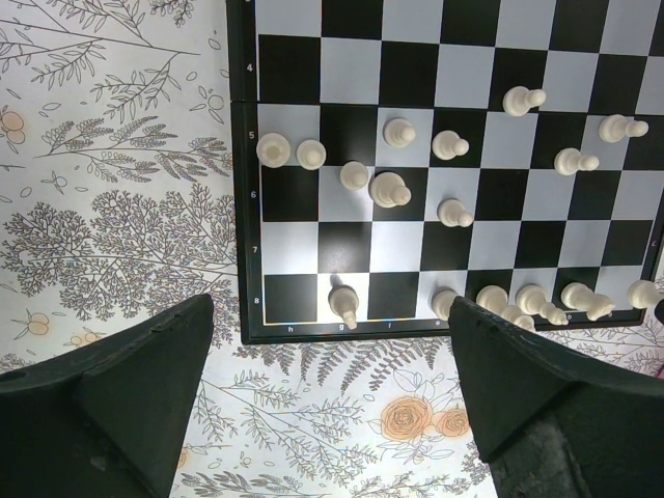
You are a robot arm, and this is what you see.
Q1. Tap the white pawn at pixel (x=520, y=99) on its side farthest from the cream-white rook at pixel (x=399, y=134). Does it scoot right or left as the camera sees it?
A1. left

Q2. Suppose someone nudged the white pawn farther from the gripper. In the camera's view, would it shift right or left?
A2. right

